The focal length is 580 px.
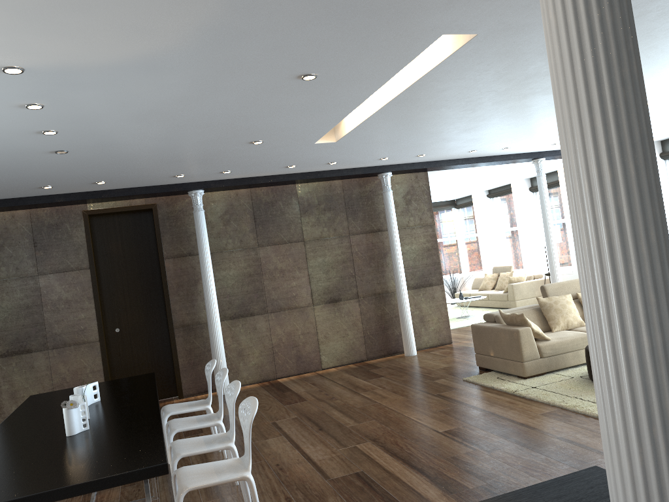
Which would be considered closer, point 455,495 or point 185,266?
point 455,495

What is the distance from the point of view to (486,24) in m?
3.72

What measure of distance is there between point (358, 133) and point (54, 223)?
4.42m

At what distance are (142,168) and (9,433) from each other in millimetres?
3386

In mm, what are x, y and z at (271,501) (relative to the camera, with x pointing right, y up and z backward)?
(-450, -1782, -4133)

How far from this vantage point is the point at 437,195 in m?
15.6

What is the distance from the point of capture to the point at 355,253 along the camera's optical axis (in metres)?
9.20

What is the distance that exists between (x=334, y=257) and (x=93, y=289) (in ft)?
11.6

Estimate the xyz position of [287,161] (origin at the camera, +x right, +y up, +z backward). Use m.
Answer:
(-0.61, 1.16, -7.52)

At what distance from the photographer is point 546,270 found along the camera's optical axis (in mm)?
14152

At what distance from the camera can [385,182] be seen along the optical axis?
9.13 m

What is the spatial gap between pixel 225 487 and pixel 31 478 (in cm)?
180

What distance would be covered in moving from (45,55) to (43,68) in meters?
0.20

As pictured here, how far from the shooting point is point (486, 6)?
3.44m

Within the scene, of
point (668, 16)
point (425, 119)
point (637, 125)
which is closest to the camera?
point (637, 125)

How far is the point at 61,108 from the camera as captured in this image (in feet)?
13.7

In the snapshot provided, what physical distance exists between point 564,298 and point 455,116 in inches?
111

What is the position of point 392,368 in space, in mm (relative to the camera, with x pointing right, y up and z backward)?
(827, -1678, -8291)

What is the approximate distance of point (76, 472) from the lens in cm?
300

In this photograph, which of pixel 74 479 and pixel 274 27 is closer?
pixel 74 479

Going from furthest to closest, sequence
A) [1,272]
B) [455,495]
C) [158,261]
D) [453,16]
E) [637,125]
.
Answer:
[158,261] → [1,272] → [455,495] → [453,16] → [637,125]

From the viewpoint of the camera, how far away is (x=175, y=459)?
13.1ft

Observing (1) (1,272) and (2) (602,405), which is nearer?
(2) (602,405)
